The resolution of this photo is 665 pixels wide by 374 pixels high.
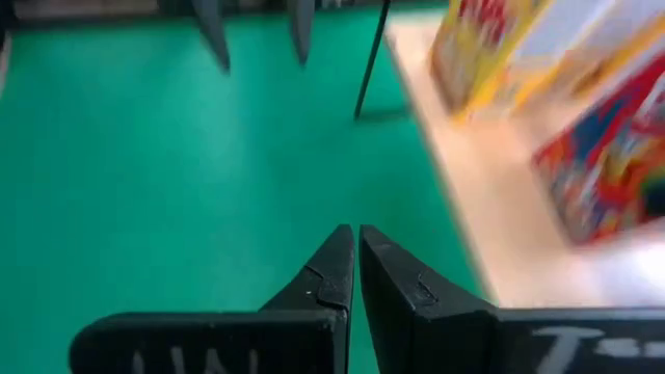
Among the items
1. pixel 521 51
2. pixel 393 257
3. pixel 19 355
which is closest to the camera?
pixel 393 257

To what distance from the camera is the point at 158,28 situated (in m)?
0.468

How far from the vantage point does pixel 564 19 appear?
6.65 inches

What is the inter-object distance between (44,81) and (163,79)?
0.140m

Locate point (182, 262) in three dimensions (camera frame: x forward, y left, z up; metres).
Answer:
(0.337, 0.148, -0.077)

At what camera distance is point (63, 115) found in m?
0.394

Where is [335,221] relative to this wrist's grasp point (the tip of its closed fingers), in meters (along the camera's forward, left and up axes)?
(0.263, 0.006, -0.022)

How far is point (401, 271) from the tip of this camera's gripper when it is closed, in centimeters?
3.6

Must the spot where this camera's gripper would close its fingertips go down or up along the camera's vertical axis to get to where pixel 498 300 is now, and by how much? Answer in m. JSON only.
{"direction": "down", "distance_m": 0.052}

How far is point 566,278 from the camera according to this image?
215 millimetres

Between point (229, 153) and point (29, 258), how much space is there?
0.704 feet

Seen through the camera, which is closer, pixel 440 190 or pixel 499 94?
pixel 499 94

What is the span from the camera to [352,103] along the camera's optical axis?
17.51 inches

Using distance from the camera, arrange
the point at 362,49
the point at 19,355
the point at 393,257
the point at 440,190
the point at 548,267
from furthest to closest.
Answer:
the point at 362,49 → the point at 440,190 → the point at 19,355 → the point at 548,267 → the point at 393,257

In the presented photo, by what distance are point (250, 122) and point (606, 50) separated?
0.339 m

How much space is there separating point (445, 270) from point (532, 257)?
0.487 feet

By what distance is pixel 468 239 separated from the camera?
0.737 ft

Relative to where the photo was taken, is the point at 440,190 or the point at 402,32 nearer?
the point at 402,32

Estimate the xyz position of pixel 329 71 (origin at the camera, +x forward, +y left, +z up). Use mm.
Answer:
(465, 1, 156)

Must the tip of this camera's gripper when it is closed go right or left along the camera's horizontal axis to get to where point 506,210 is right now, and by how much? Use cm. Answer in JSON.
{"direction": "right", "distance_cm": 11.1}

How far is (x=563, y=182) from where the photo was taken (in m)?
0.224

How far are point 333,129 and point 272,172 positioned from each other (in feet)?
0.312

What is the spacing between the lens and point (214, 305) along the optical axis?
32.3cm

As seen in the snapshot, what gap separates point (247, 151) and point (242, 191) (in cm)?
5.2

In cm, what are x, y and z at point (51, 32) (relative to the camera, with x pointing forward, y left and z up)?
(44.6, 37.1, 20.1)

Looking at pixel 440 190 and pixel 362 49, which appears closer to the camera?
pixel 440 190

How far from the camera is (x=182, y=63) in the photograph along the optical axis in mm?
444
